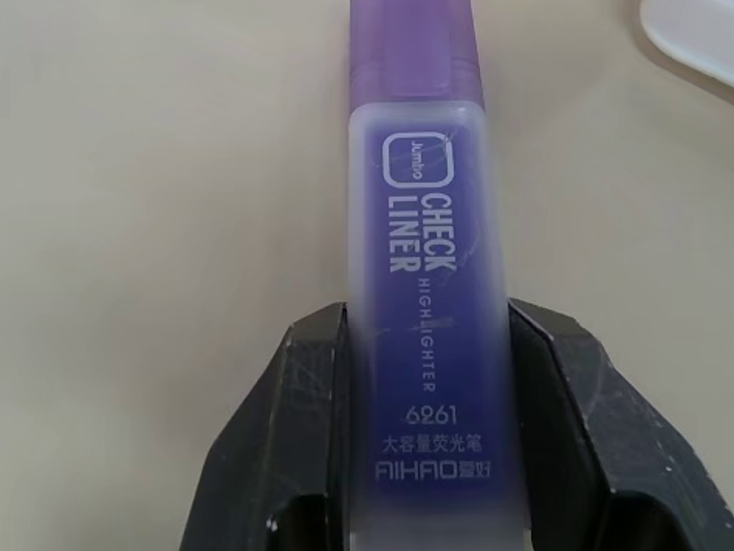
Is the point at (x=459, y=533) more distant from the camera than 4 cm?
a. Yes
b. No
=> a. Yes
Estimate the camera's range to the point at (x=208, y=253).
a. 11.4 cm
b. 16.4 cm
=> a. 11.4 cm
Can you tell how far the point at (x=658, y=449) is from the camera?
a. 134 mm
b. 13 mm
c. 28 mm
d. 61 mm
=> d. 61 mm
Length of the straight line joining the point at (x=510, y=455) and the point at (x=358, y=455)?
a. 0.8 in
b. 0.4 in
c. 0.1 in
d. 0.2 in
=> a. 0.8 in
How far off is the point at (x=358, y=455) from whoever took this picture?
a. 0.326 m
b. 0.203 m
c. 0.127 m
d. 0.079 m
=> d. 0.079 m
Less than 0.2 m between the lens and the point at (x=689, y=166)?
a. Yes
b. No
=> a. Yes
